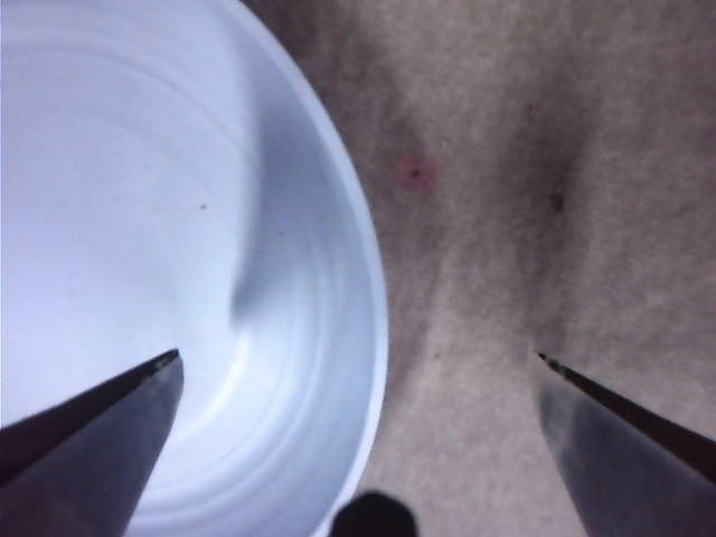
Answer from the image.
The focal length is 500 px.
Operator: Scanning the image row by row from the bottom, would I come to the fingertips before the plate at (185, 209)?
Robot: yes
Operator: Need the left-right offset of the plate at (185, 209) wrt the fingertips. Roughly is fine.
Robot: left: 5 centimeters
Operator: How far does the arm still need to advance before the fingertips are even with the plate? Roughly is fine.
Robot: 3 centimeters
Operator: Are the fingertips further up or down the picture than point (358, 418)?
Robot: up
